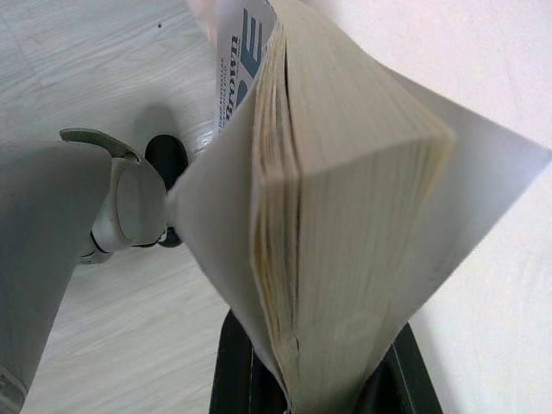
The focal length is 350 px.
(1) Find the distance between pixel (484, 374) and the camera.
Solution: approximately 8.8 inches
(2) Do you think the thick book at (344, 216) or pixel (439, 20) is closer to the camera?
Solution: the thick book at (344, 216)
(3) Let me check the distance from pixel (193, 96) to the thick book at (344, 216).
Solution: approximately 24.6 inches
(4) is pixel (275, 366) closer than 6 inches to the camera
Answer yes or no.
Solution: yes
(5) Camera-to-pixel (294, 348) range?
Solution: approximately 2.3 inches
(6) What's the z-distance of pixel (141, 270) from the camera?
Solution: approximately 26.0 inches
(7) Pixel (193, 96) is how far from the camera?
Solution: approximately 24.7 inches
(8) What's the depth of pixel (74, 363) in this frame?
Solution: approximately 27.0 inches
